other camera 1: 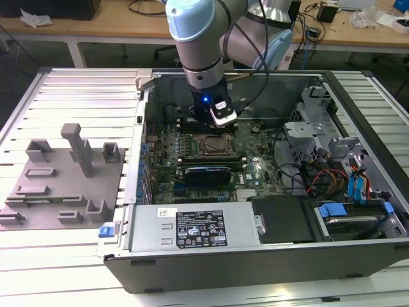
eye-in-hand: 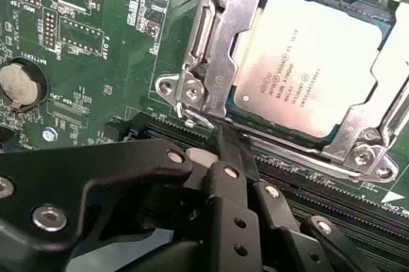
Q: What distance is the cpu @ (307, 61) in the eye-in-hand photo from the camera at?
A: 5.0 inches
